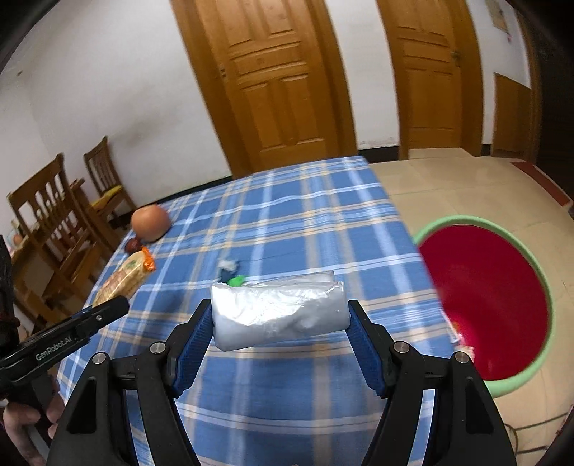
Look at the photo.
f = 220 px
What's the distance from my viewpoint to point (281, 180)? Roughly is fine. around 40 centimetres
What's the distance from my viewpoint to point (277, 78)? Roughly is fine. around 131 centimetres
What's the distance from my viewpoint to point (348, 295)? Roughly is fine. around 20 centimetres
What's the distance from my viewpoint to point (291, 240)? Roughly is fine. around 27 centimetres
